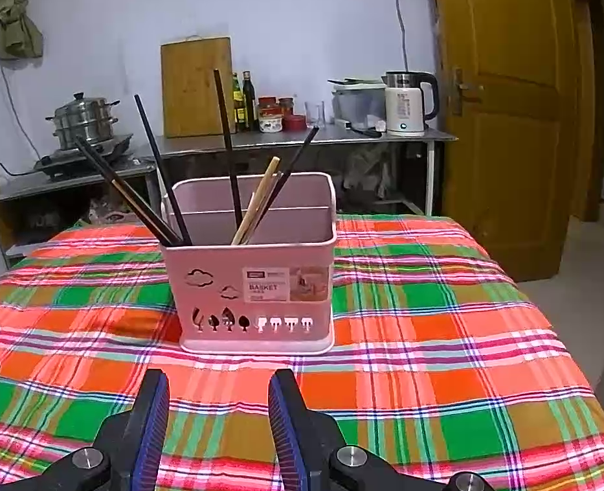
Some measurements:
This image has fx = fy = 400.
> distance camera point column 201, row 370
32.7 cm
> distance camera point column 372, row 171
172.1 cm
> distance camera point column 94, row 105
133.4 cm
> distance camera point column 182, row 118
164.5 cm
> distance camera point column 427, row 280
45.1 cm
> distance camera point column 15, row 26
126.3 cm
